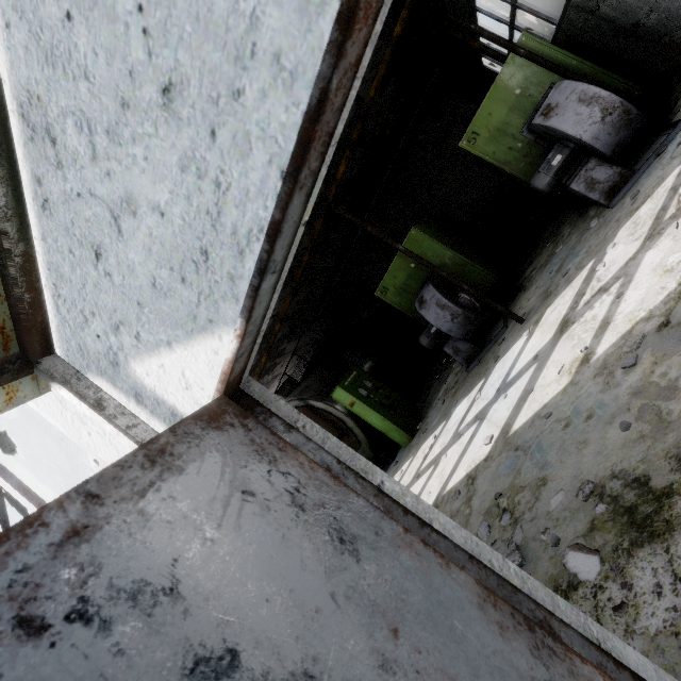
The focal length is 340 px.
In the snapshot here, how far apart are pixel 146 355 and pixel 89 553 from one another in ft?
2.29

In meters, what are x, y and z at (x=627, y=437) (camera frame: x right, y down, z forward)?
(2.12, 0.72, 2.52)

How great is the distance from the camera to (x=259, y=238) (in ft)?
2.68

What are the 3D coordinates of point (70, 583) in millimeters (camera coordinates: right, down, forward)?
(-433, 391, 547)

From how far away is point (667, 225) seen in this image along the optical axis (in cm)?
381

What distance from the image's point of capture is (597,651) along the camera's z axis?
1.00 m

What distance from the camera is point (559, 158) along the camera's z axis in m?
6.09

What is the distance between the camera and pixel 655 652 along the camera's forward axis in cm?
160

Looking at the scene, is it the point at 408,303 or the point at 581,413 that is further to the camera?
the point at 408,303

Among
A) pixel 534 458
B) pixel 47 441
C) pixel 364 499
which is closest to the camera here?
pixel 364 499

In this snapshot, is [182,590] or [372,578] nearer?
[182,590]

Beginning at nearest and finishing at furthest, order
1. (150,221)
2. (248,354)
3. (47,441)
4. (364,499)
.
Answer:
(150,221)
(364,499)
(248,354)
(47,441)

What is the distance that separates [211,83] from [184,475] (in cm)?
86

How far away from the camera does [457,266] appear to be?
8.34 m

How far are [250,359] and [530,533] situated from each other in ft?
9.63

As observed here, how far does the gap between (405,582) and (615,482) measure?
7.74 feet

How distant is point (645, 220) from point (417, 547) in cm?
546

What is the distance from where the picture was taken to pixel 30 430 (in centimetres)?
688

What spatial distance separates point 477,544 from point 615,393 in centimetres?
261

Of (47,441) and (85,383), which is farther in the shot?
(47,441)

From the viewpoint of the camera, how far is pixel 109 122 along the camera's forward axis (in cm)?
86

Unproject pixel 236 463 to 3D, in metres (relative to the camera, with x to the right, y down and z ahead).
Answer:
(-0.27, 0.32, 0.89)

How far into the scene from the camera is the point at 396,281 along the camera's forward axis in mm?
9078
